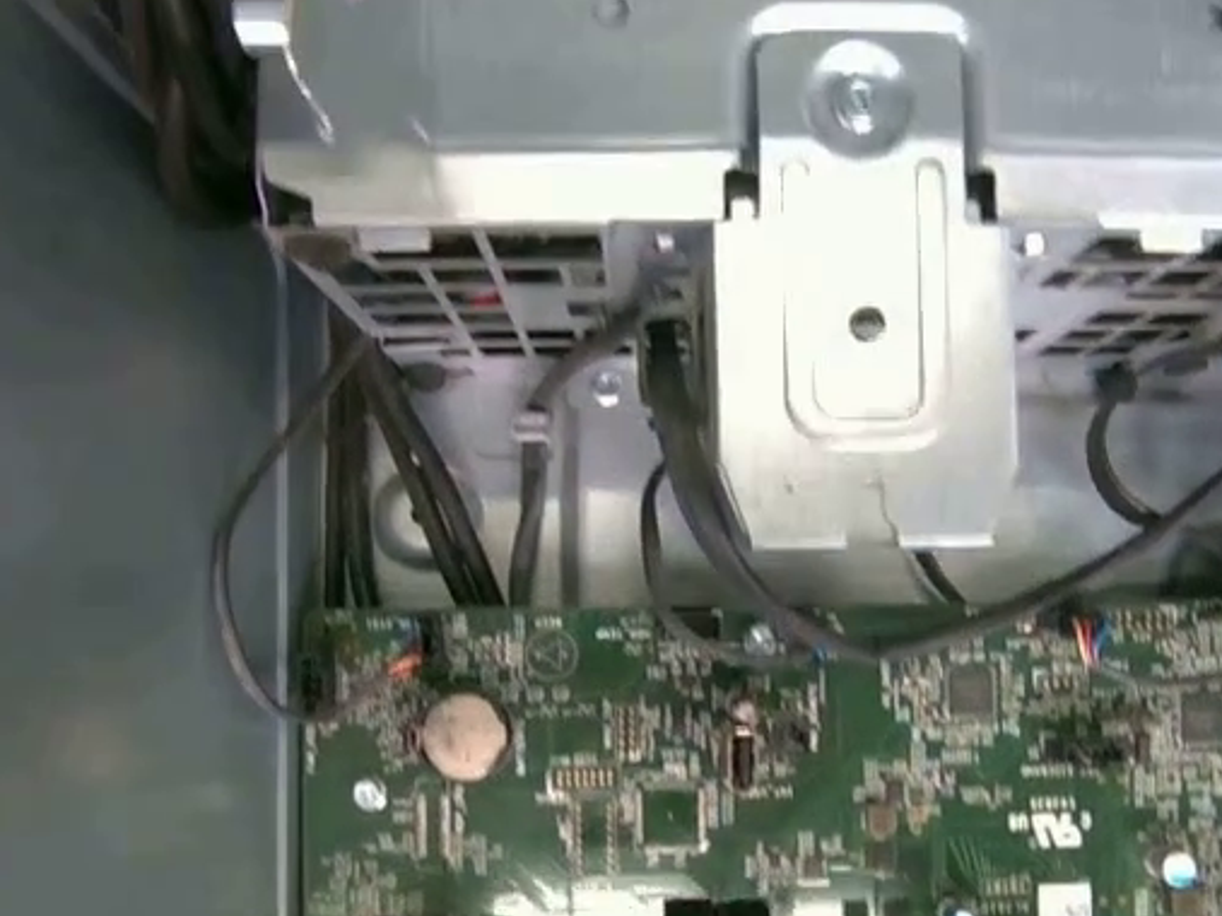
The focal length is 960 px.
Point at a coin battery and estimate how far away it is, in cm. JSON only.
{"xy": [461, 736], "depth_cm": 22.4}
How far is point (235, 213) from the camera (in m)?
0.183
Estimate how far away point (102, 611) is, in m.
0.146
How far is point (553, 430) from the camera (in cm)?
24.8
